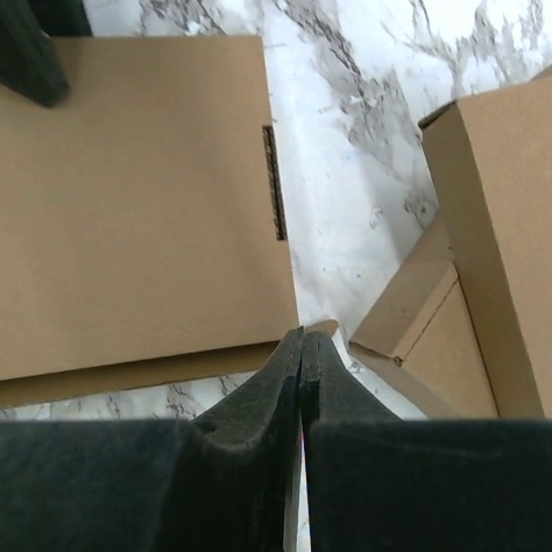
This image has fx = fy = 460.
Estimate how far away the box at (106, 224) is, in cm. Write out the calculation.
True size ≈ 14.0 cm
Edge pixels: (82, 38), (128, 387)
Apparent size = √((128 − 82)² + (387 − 38)²) = 352 px
Depth = focal length × true size ÷ apparent size = 460 × 14.0 ÷ 352 = 18.3 cm
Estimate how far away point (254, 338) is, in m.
0.188
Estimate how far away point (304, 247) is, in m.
0.231
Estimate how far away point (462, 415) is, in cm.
18.1
